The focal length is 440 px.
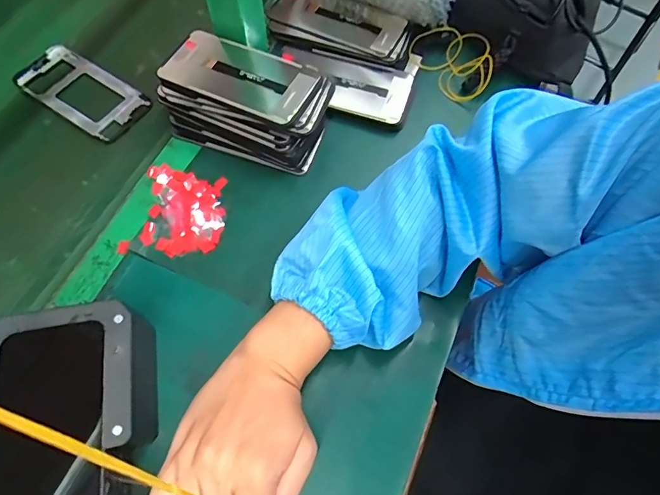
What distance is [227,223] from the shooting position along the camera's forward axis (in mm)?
427

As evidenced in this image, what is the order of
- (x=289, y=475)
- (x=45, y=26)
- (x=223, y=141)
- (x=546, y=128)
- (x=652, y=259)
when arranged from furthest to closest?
(x=45, y=26) → (x=223, y=141) → (x=546, y=128) → (x=289, y=475) → (x=652, y=259)

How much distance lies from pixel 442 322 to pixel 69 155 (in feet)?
1.396

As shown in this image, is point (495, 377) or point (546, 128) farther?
point (495, 377)

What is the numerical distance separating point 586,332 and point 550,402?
0.184 feet

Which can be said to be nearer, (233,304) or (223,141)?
(233,304)

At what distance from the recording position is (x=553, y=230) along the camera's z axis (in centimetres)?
29.6

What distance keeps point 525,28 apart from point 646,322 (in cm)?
34.5

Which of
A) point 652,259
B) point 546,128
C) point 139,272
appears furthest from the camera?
point 139,272

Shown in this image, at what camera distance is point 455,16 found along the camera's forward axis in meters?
0.526

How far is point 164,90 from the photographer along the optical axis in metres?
0.436

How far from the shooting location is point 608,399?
26.2 centimetres

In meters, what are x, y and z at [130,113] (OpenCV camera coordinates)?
(-0.227, -0.153, 0.491)

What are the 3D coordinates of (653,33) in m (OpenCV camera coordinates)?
(1.253, -0.832, 1.695)

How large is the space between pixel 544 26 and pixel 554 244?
0.945 ft

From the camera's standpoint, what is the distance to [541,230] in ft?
0.990

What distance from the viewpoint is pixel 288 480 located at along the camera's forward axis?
0.280 meters

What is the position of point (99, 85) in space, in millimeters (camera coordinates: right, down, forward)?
(-269, -189, 503)

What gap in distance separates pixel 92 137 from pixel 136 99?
6.7 centimetres

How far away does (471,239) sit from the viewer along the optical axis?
338 mm

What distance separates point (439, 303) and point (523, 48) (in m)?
0.301

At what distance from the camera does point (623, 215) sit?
266mm

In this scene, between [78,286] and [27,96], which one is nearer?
[78,286]
